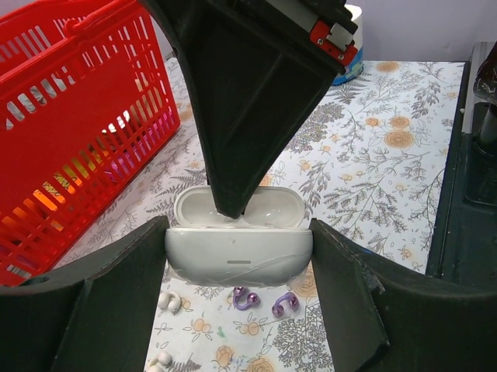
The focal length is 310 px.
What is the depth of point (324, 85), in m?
0.126
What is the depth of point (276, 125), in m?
0.137
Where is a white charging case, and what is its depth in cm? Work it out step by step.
Location: (261, 248)
Edges: (165, 235), (312, 237)
Size in pixels = sqrt((312 - 165)^2 + (237 - 235)^2) = 147 px
Real size: about 6.4 cm
Depth = focal length * real size / size in pixels = 310 * 6.4 / 147 = 13.5 cm
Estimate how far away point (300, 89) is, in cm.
12.8
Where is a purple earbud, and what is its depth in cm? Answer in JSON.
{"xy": [290, 297], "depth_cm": 30.9}
